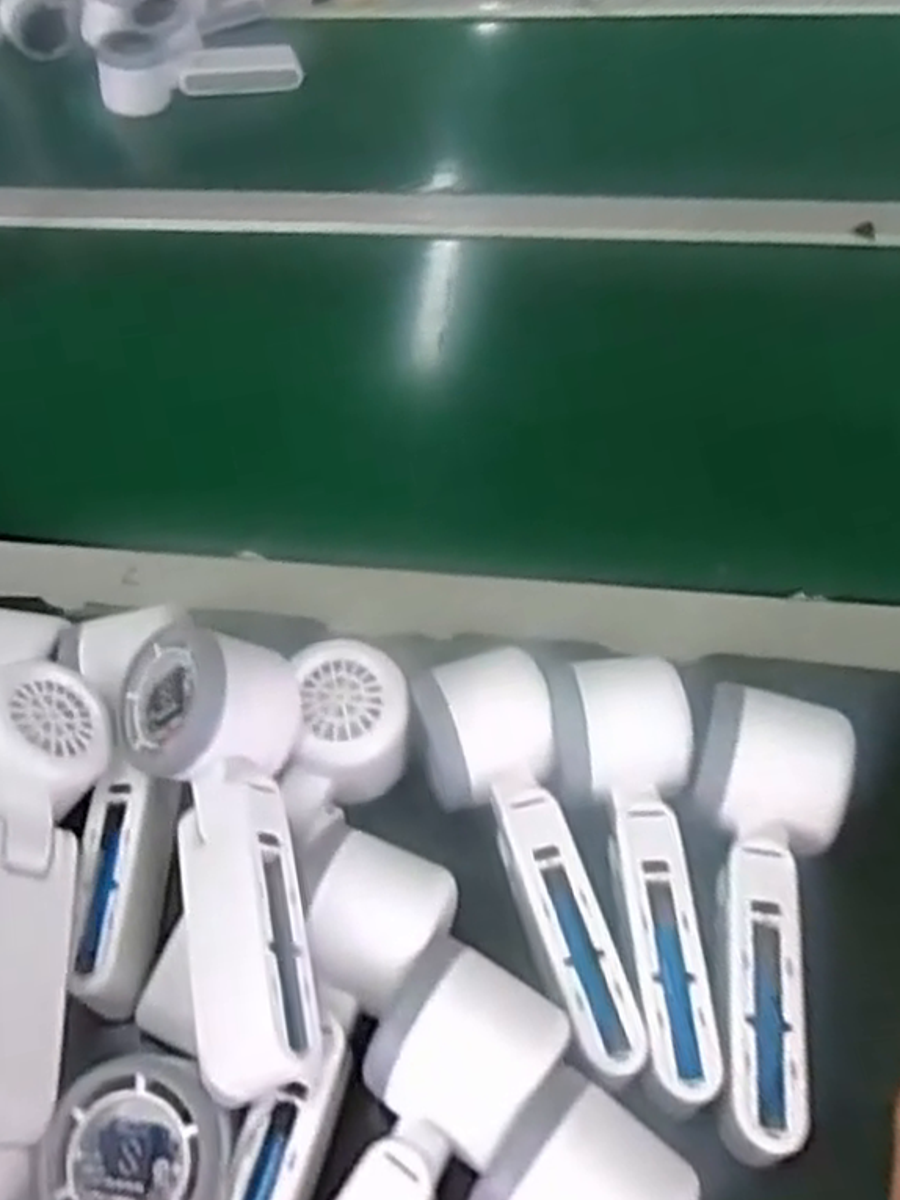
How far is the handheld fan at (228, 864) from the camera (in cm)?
40.5
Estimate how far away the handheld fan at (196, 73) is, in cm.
91.7
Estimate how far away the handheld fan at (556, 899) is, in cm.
42.6
